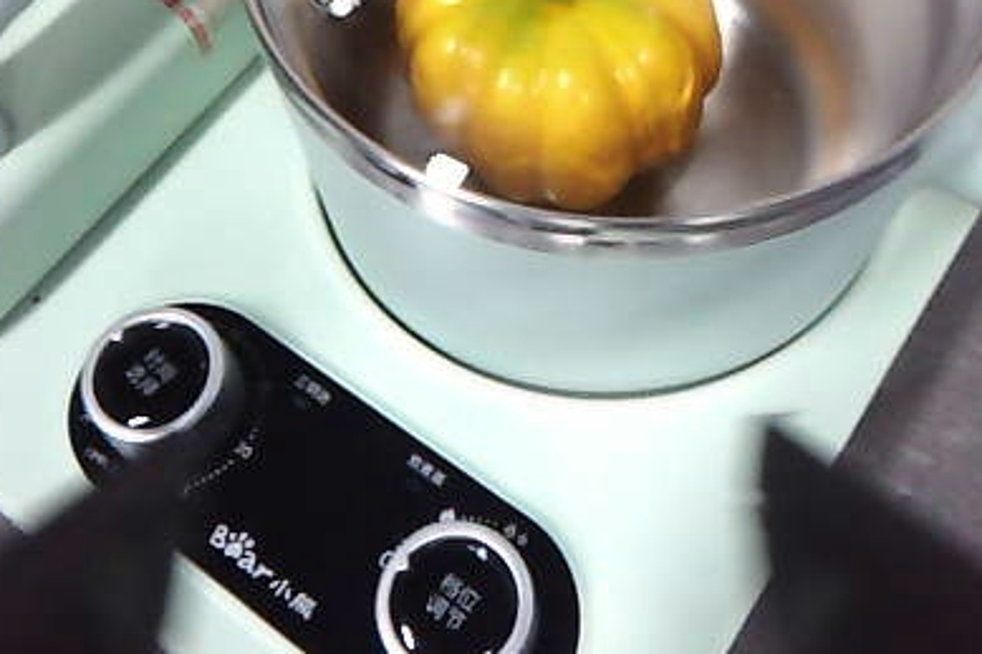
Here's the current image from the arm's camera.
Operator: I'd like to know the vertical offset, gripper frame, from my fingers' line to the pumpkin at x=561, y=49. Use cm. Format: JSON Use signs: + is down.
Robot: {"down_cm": -0.6}
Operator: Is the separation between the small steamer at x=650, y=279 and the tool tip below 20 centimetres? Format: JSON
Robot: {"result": true}
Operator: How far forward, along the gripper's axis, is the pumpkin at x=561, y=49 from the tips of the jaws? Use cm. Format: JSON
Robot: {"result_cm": 15.4}
